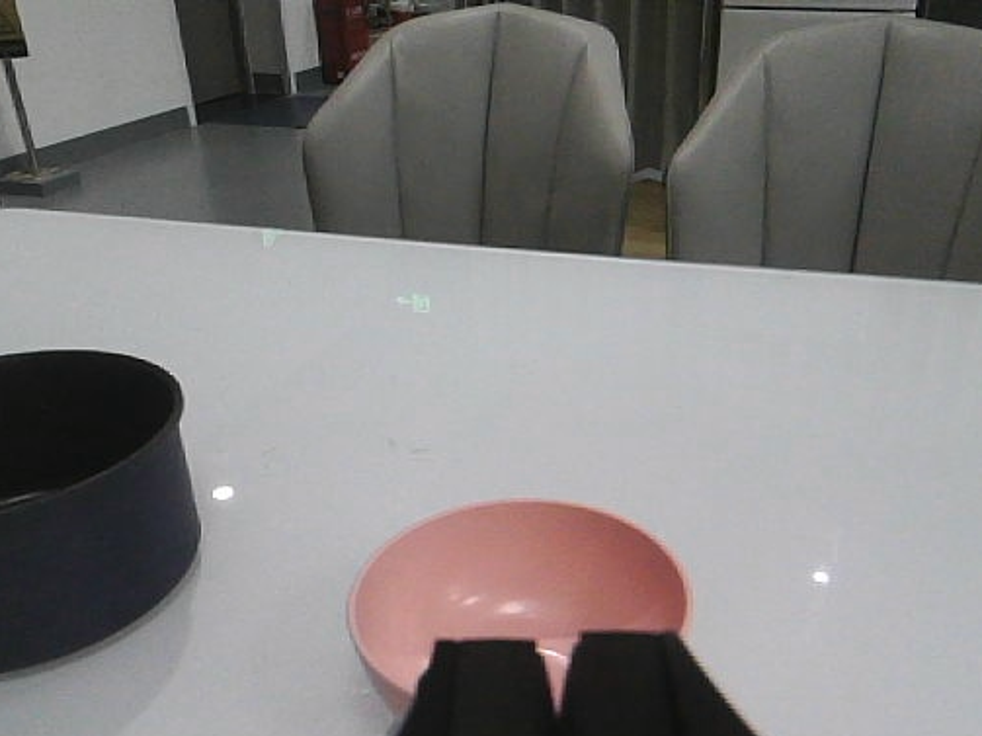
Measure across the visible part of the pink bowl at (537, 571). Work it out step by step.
Actual size ≈ 13.5 cm
Opposite edges: (348, 611), (689, 590)
Size in the image = sqrt((689 - 348)^2 + (611 - 590)^2) = 342 px
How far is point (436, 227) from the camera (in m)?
1.459
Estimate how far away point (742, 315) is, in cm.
78.5
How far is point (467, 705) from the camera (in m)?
0.100
